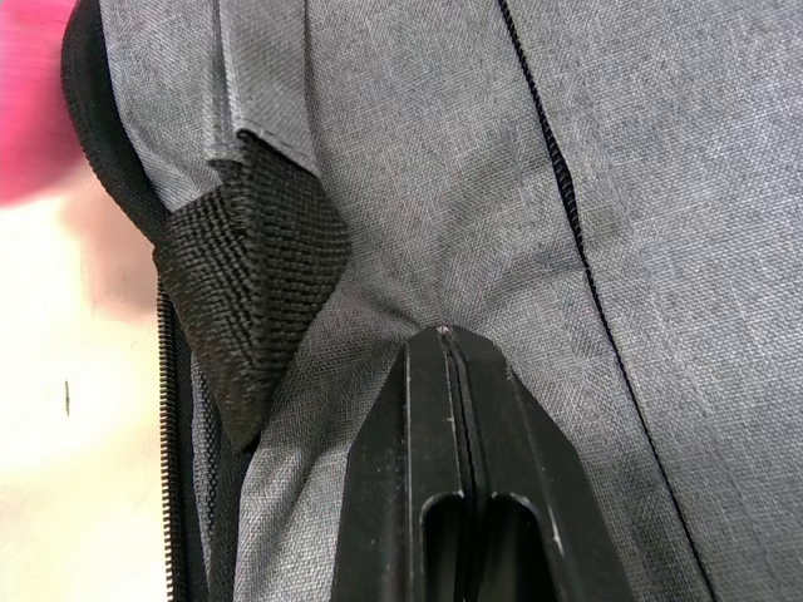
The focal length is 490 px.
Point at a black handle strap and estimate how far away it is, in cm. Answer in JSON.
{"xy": [252, 252], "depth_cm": 7.0}
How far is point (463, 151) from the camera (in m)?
0.09
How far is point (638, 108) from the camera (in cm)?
8.9
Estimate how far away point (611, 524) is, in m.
0.08
